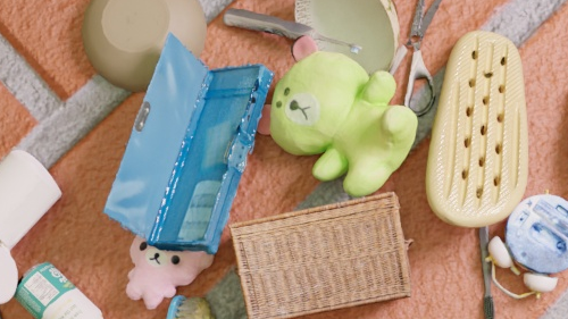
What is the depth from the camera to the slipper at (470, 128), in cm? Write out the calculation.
Edges: (477, 30), (477, 228)
True span parallel to the image plane ≈ 22.7 cm
Span in pixels = 228 − 30 = 198 px
Focal length ≈ 1040 px
Distance = focal length × true span ÷ span in pixels = 1040 × 22.7 ÷ 198 = 119.2 cm
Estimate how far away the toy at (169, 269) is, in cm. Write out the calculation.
Edges: (130, 258), (214, 258)
True span parallel to the image plane ≈ 9.5 cm
Span in pixels = 214 − 130 = 84 px
Distance = focal length × true span ÷ span in pixels = 1040 × 9.5 ÷ 84 = 117.6 cm
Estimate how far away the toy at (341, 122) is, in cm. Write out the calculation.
Edges: (275, 85), (408, 154)
True span parallel to the image plane ≈ 16.9 cm
Span in pixels = √((408 − 275)² + (154 − 85)²) = 150 px
Distance = focal length × true span ÷ span in pixels = 1040 × 16.9 ÷ 150 = 117.2 cm
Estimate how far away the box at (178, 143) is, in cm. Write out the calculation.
Edges: (222, 67), (161, 249)
True span parallel to the image plane ≈ 21.3 cm
Span in pixels = √((222 − 161)² + (249 − 67)²) = 192 px
Distance = focal length × true span ÷ span in pixels = 1040 × 21.3 ÷ 192 = 115.4 cm
